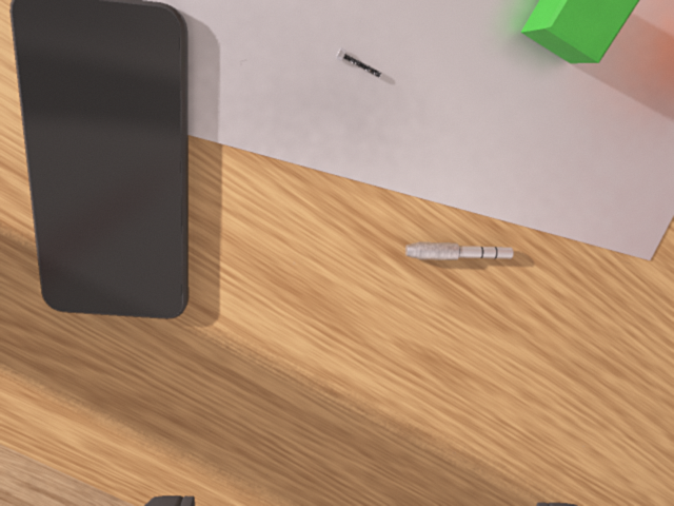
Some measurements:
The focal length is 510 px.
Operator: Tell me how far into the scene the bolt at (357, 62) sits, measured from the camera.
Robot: 233 mm
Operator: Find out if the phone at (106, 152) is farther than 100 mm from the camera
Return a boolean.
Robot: True
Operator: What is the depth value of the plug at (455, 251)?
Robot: 262 mm
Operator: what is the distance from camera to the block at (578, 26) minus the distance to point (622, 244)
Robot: -66 mm
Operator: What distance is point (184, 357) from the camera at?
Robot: 287 mm
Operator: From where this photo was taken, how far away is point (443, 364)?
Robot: 296 mm
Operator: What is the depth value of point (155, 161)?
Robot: 239 mm
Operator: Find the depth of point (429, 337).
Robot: 289 mm
